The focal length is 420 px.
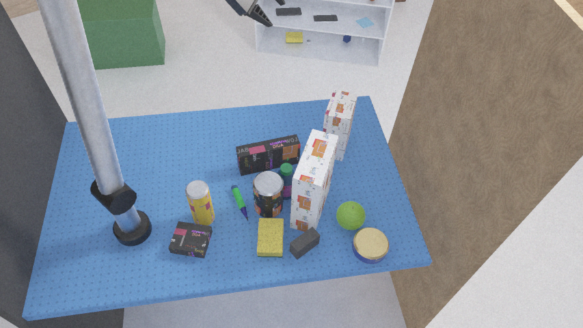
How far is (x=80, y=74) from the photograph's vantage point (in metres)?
0.666

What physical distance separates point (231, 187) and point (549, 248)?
4.884 ft

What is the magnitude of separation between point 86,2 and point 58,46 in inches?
78.24

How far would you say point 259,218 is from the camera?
1.046 meters

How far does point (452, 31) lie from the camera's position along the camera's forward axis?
3.460 ft

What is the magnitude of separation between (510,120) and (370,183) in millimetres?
396

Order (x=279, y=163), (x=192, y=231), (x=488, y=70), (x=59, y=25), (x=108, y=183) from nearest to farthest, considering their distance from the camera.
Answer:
(x=59, y=25) → (x=108, y=183) → (x=488, y=70) → (x=192, y=231) → (x=279, y=163)

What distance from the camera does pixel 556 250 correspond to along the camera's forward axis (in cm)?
182.2

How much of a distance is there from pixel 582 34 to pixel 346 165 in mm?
638

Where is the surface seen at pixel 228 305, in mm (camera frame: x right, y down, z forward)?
(-246, 548, 1640)

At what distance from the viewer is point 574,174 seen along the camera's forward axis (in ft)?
6.823

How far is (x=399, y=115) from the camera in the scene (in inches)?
57.25

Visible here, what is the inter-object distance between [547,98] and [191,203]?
749 millimetres

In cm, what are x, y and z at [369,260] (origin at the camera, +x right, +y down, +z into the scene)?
(18.2, 22.6, 99.1)

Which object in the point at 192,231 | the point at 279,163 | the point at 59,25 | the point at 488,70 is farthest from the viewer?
the point at 279,163

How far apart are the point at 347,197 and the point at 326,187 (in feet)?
0.422

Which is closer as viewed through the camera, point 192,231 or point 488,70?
point 488,70

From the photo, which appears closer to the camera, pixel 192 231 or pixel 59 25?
pixel 59 25

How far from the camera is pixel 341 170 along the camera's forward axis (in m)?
1.178

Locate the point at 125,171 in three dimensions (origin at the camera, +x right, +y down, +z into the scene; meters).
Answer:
(-0.452, 0.020, 1.155)

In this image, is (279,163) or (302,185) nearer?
(302,185)

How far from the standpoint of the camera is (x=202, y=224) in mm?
1044

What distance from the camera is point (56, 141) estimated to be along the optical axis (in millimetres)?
1180
